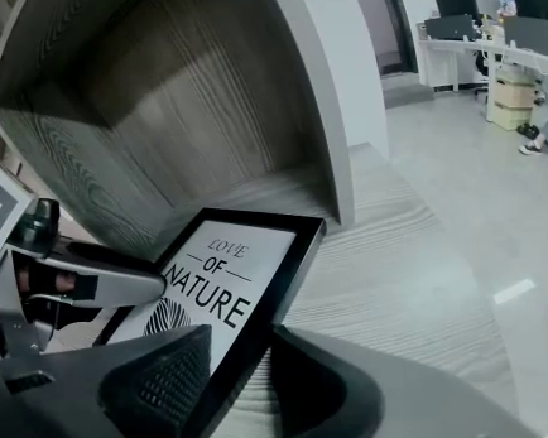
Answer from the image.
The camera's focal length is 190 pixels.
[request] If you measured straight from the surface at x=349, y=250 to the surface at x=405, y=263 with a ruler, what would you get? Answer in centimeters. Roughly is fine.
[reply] Approx. 4 cm
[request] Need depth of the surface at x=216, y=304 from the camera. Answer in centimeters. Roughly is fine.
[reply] Approx. 12 cm
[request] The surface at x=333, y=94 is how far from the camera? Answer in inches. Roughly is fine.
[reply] Approx. 3 in
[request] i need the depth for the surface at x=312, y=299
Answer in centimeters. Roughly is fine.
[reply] Approx. 12 cm
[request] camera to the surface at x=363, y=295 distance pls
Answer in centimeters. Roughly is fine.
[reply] Approx. 11 cm
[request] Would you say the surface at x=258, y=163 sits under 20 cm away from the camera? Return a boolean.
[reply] False
